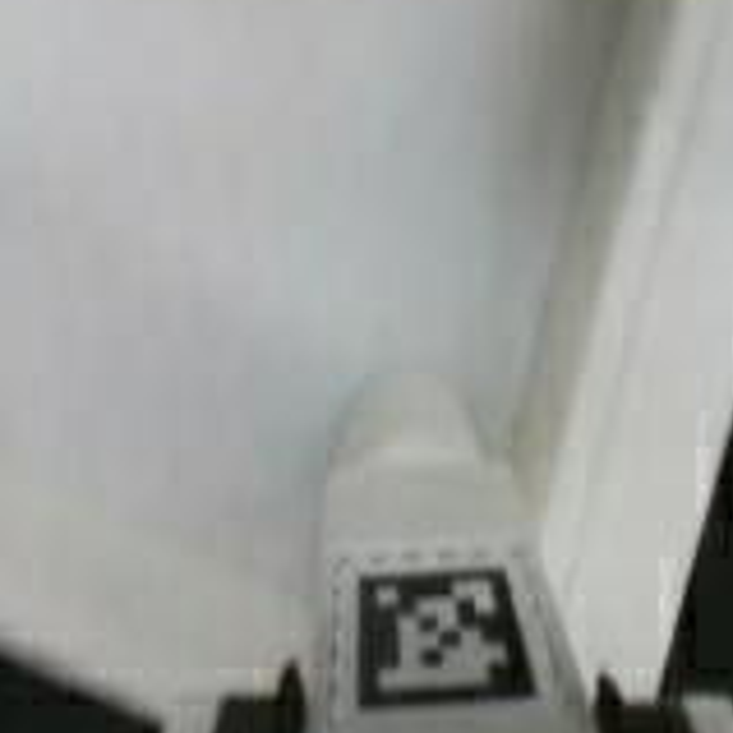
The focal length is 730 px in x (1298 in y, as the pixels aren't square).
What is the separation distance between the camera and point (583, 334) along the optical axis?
0.125m

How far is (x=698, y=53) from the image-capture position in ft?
0.374

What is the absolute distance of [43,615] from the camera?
0.129 m

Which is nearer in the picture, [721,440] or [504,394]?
[721,440]

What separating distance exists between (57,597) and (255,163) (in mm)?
56

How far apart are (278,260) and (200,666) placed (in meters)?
0.046

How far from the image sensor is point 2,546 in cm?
13.2

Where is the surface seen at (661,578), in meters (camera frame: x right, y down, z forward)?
(0.053, 0.022, 0.129)

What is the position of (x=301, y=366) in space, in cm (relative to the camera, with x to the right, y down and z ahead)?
(-1.3, 0.0, 15.0)

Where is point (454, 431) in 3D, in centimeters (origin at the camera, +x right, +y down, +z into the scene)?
(1.7, 0.7, 13.7)

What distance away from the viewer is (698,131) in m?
0.116

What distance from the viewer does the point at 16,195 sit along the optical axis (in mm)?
144

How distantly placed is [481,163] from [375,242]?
0.023 meters

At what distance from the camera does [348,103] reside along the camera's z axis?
0.141 meters

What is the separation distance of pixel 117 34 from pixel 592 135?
0.091m

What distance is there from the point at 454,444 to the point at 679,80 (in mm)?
52

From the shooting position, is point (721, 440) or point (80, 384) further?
point (80, 384)

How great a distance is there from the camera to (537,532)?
129 millimetres

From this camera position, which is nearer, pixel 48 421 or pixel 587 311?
pixel 587 311

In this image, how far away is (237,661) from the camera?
138 mm

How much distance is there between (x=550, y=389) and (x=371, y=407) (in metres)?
0.035
